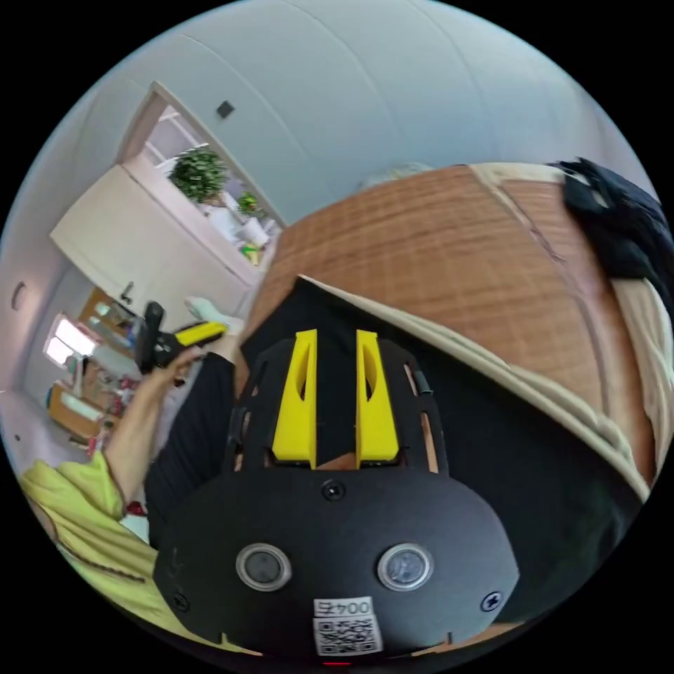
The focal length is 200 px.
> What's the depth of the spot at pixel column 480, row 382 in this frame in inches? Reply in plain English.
The camera is separated from the spot at pixel column 480, row 382 by 8.5 in.
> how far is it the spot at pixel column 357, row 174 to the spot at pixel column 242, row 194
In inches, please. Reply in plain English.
The distance separating the spot at pixel column 357, row 174 and the spot at pixel column 242, row 194 is roughly 94.9 in.
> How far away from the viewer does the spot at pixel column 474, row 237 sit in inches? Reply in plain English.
Looking through the camera, the spot at pixel column 474, row 237 is about 12.8 in away.
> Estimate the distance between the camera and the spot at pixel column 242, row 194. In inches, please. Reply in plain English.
From the lens, the spot at pixel column 242, row 194 is about 87.8 in away.
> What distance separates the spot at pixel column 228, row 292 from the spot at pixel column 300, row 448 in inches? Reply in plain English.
The 3D distance between the spot at pixel column 228, row 292 and the spot at pixel column 300, row 448 comes to 83.0 in.
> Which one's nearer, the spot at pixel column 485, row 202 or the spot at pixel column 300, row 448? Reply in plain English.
Of the spot at pixel column 485, row 202 and the spot at pixel column 300, row 448, nearest the camera position is the spot at pixel column 300, row 448.
